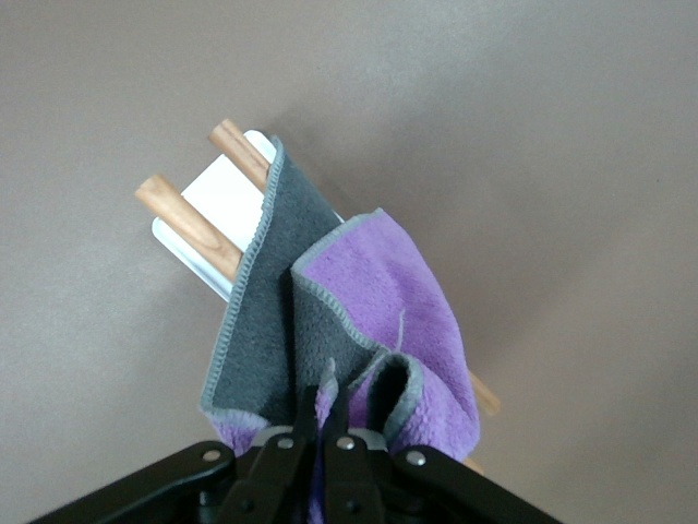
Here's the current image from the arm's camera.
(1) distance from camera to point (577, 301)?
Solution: Roughly 405 millimetres.
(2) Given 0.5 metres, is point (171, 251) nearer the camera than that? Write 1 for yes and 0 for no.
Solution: 1
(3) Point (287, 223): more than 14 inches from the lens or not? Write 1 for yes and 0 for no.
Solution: 0
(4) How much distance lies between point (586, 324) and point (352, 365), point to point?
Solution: Roughly 323 millimetres.
